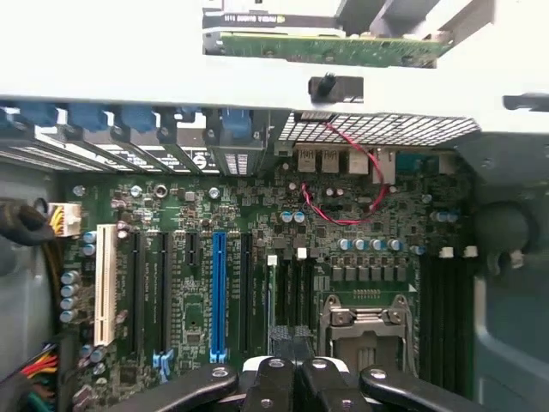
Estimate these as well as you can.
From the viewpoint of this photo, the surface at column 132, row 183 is 10.1 inches away.
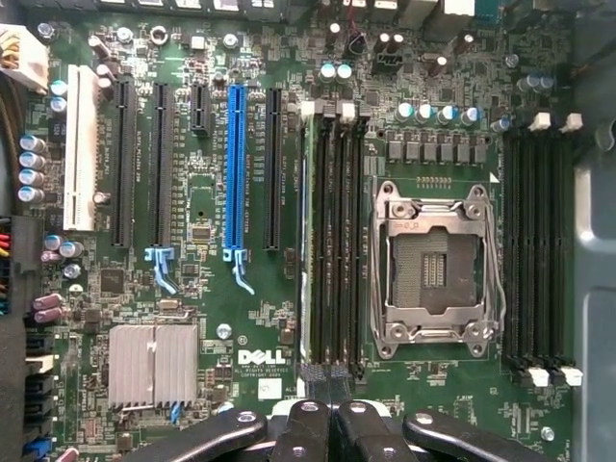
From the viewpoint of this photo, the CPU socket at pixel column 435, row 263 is 8.8 inches away.
